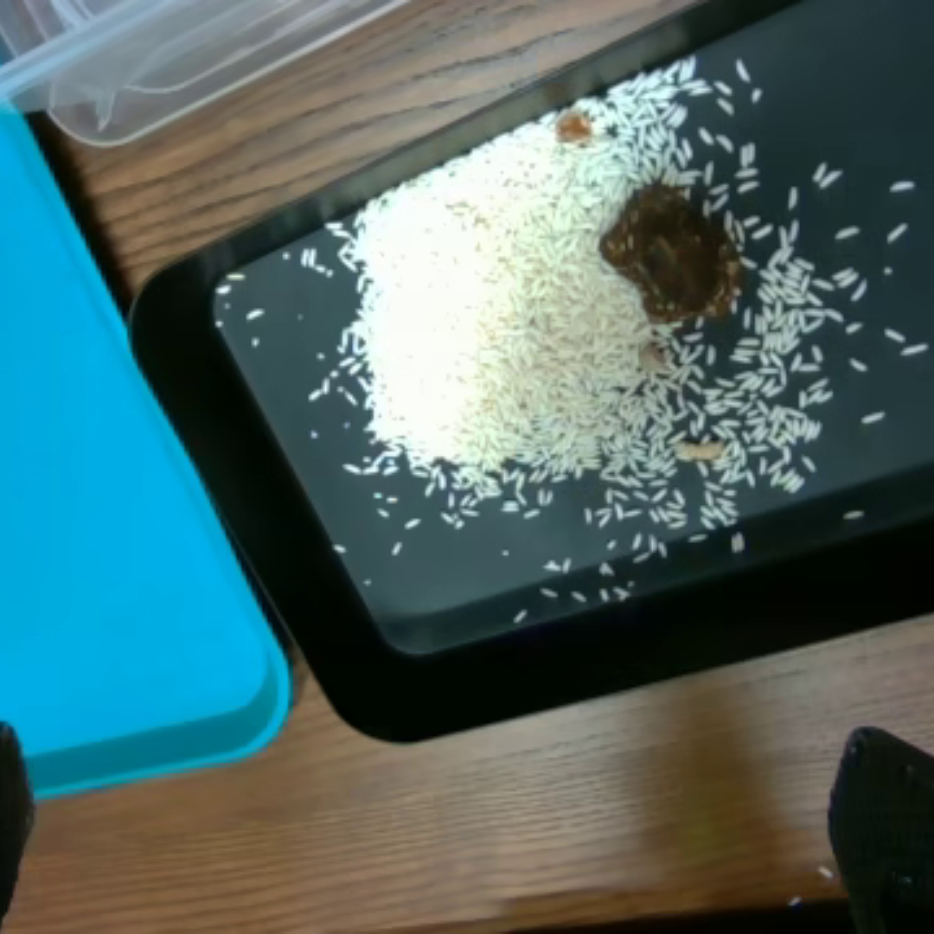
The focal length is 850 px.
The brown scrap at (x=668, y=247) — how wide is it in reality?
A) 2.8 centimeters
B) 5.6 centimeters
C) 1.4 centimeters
A) 2.8 centimeters

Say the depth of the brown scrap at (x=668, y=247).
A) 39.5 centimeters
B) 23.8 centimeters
B) 23.8 centimeters

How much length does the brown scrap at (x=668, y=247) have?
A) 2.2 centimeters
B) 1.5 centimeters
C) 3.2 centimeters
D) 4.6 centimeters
D) 4.6 centimeters

